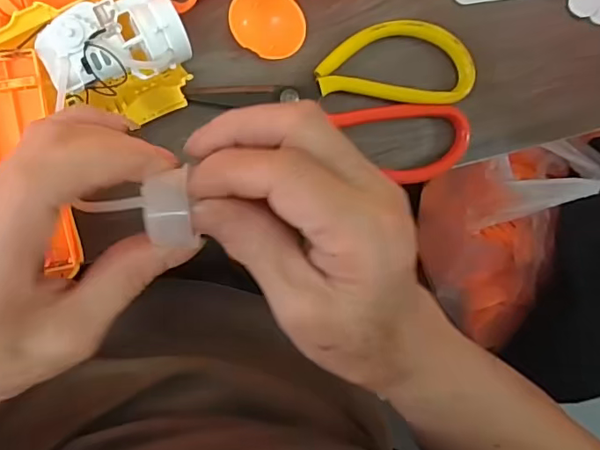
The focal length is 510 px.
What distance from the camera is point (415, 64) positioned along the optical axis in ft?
1.033

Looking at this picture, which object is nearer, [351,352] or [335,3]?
[351,352]

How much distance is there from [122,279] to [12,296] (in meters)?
0.040

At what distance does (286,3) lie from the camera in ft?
0.889

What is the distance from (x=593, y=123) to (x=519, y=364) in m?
0.322

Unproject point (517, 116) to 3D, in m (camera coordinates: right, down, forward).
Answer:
(0.127, -0.068, 0.335)

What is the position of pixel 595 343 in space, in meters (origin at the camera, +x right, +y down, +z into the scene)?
(0.271, 0.108, 0.566)

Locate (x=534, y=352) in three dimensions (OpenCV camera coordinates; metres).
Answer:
(0.227, 0.125, 0.589)

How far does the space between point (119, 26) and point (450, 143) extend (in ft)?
0.659

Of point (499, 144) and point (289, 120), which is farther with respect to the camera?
point (499, 144)

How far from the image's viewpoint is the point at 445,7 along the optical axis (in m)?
0.315

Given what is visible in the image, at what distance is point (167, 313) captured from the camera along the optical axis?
0.313 meters

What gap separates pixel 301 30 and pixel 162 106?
8.8cm

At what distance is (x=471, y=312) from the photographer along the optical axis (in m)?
0.598

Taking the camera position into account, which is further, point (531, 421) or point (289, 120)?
point (531, 421)

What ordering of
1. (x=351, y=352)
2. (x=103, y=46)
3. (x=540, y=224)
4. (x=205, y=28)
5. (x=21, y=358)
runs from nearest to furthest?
(x=21, y=358)
(x=351, y=352)
(x=103, y=46)
(x=205, y=28)
(x=540, y=224)

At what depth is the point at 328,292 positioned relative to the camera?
0.177m

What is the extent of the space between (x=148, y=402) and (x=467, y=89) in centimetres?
25.0

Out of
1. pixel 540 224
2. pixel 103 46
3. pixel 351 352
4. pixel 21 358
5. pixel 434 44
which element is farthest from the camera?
pixel 540 224

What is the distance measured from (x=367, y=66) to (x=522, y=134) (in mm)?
104

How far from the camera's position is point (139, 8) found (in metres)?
0.225

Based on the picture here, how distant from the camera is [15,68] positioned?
0.750ft

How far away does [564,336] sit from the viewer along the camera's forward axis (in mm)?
576
